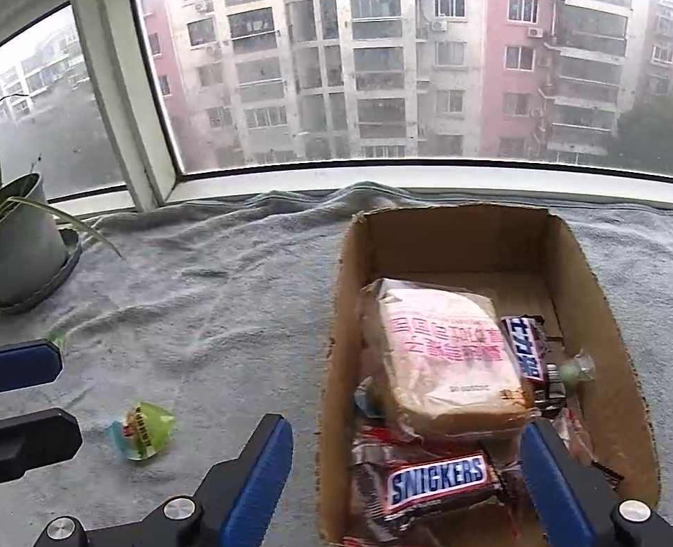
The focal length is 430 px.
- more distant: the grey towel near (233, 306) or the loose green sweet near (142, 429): The grey towel
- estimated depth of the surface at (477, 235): 33.5 cm
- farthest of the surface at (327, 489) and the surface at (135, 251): The surface at (135, 251)
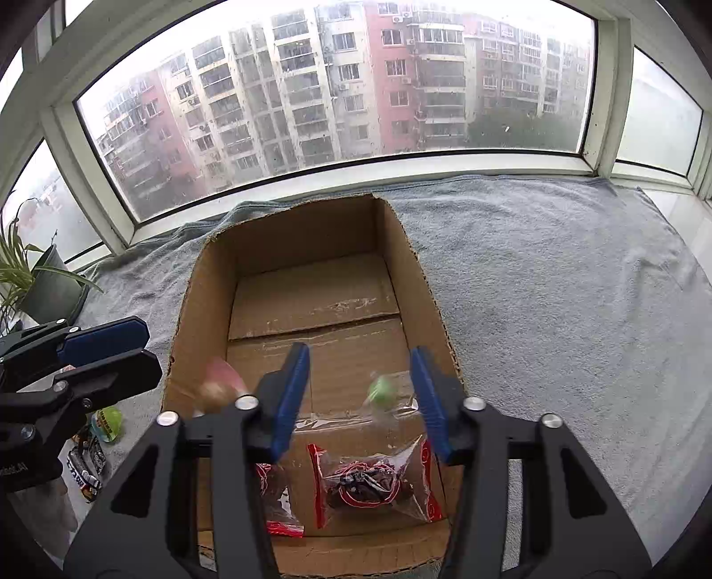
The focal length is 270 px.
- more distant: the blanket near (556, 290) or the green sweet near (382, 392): The blanket
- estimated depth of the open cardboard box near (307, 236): 24.8 cm
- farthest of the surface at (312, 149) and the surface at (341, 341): The surface at (312, 149)
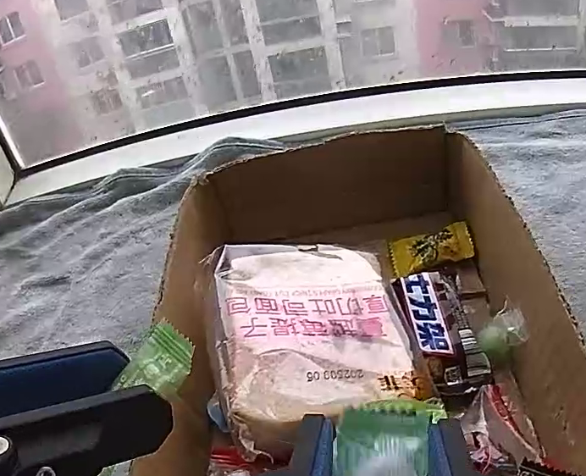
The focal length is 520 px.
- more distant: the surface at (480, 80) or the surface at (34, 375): The surface at (480, 80)
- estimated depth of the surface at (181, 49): 43.4 cm
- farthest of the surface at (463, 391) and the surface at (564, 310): The surface at (463, 391)
